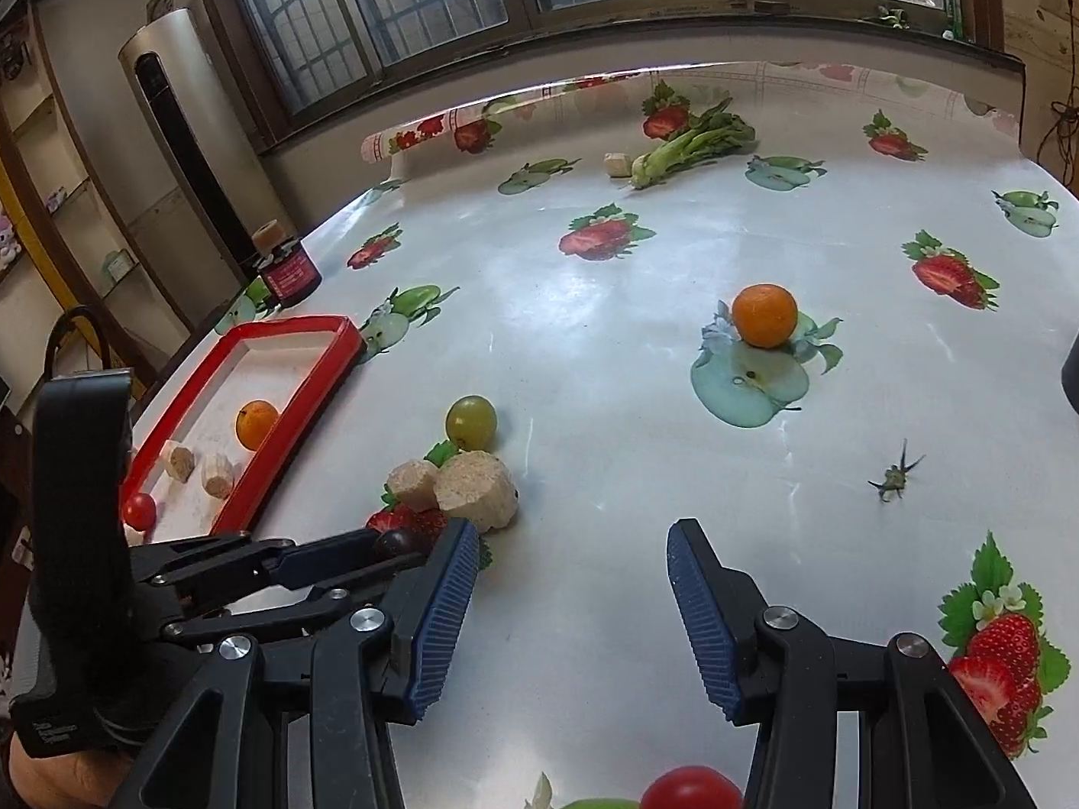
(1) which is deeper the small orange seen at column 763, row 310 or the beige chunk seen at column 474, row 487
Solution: the small orange
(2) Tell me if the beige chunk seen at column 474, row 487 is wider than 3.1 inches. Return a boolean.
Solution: false
